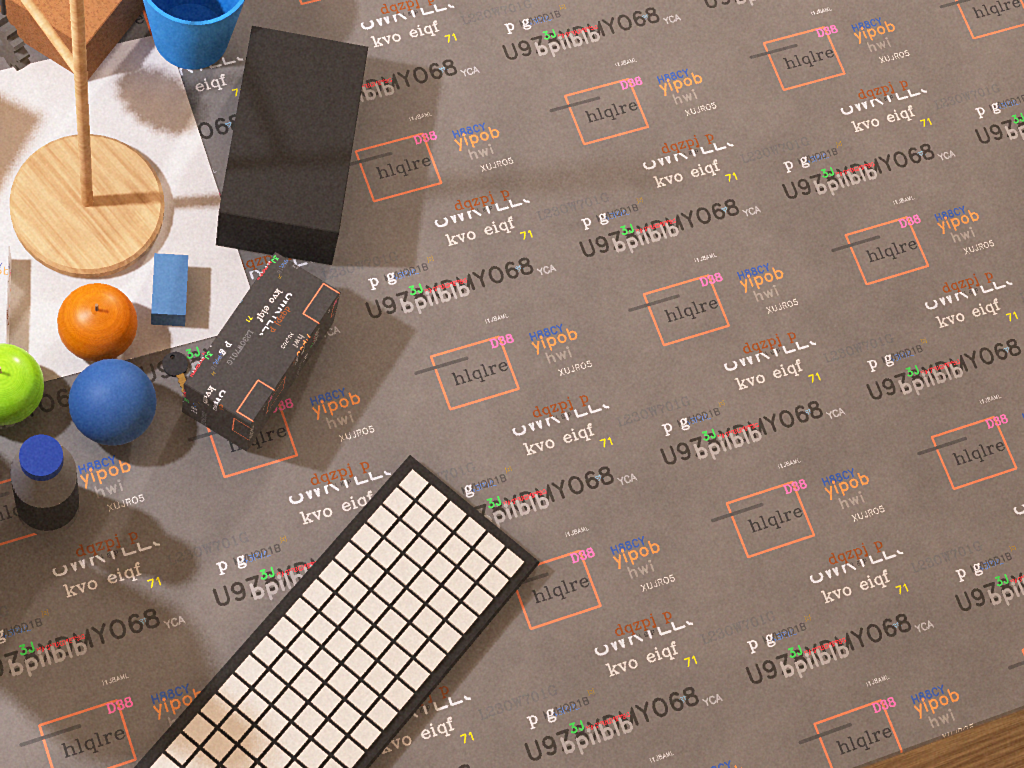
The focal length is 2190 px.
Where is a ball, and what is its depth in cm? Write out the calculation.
Pixel: (112, 402)
Opposite edges: (81, 372), (142, 432)
Apparent span = sqrt((142 - 81)^2 + (432 - 372)^2) = 86 px
Physical span ≈ 6.3 cm
Distance = focal length * physical span / apparent span = 2190 * 6.3 / 86 = 160.4 cm
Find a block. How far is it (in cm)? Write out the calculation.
Pixel: (169, 289)
Opposite edges: (167, 325), (171, 254)
Apparent span = sqrt((171 - 167)^2 + (325 - 254)^2) = 71 px
Physical span ≈ 5.5 cm
Distance = focal length * physical span / apparent span = 2190 * 5.5 / 71 = 169.6 cm
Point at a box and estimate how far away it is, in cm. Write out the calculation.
Pixel: (291, 145)
Opposite edges: (273, 253), (310, 36)
Apparent span = sqrt((310 - 273)^2 + (253 - 36)^2) = 220 px
Physical span ≈ 17.4 cm
Distance = focal length * physical span / apparent span = 2190 * 17.4 / 220 = 173.2 cm
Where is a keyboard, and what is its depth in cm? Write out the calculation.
Pixel: (355, 637)
Opposite edges: (273, 609), (404, 724)
Apparent span = sqrt((404 - 273)^2 + (724 - 609)^2) = 174 px
Physical span ≈ 12.9 cm
Distance = focal length * physical span / apparent span = 2190 * 12.9 / 174 = 162.4 cm
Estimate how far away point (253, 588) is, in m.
1.65
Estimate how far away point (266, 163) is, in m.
1.69
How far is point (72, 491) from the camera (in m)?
1.57
